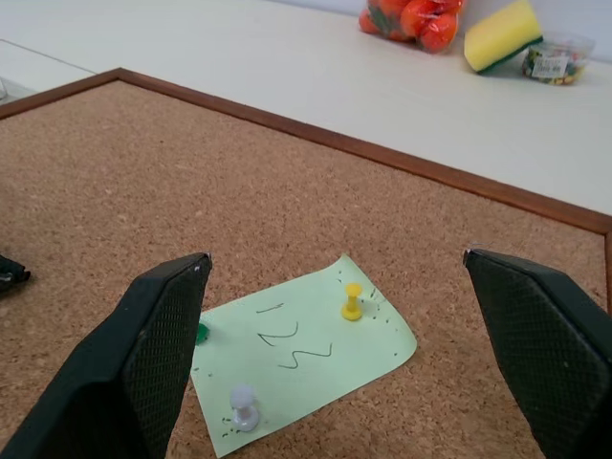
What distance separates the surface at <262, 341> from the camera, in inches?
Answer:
Its depth is about 5.2 inches.
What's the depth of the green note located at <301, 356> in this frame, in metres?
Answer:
I'd say 0.129 metres.
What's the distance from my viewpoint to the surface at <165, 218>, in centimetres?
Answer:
Roughly 18.1 centimetres from the viewpoint.
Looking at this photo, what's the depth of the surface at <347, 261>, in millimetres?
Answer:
Somewhere near 162 millimetres.
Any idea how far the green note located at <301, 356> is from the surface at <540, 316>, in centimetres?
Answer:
About 7.8 centimetres, straight-line.
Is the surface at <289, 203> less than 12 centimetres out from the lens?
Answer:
Nope
